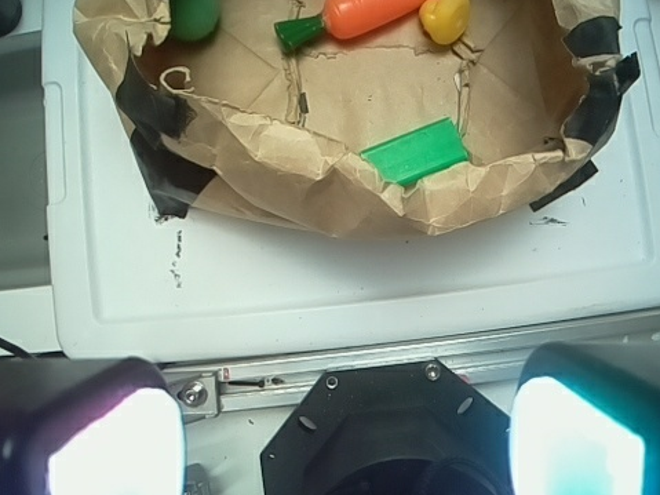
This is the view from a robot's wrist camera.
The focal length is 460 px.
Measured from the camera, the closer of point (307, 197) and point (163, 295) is point (307, 197).
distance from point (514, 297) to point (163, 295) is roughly 22cm
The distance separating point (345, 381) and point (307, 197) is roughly 13cm.
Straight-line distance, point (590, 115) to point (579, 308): 15cm.
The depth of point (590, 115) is 17cm.
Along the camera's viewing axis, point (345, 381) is 27cm out.
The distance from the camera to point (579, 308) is 28cm.
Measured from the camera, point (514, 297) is 29cm away.
